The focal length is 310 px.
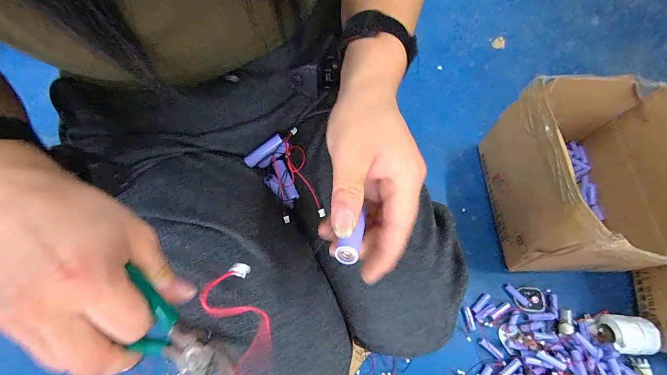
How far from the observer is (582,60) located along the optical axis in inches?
37.42

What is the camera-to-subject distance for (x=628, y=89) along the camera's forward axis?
0.668 m

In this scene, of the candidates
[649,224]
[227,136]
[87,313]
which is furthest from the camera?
[649,224]

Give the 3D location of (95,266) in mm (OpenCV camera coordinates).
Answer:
(-120, 40, 154)

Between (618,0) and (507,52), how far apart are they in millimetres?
508

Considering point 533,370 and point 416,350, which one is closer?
point 416,350

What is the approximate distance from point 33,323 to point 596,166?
101.0 cm

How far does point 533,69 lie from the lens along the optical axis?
0.946 metres

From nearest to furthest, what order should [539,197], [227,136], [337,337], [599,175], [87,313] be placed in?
1. [87,313]
2. [337,337]
3. [227,136]
4. [539,197]
5. [599,175]

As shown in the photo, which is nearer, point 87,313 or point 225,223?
point 87,313

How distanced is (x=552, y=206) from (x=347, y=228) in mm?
525

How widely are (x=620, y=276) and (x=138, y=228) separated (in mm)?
950

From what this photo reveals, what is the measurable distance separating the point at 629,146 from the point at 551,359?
0.487 m

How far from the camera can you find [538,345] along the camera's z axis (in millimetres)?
614

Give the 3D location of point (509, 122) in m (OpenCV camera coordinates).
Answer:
(0.379, -0.139, 0.660)

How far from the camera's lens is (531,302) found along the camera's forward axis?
66.8 cm

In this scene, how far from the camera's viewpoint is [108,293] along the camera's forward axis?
154 mm

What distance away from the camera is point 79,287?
0.489 feet

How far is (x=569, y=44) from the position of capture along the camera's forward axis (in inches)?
38.15

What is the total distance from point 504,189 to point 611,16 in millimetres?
910

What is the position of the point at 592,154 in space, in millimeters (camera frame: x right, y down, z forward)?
(651, -83, 770)

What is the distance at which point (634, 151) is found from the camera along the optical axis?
661 millimetres

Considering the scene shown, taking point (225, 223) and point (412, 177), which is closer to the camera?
point (412, 177)
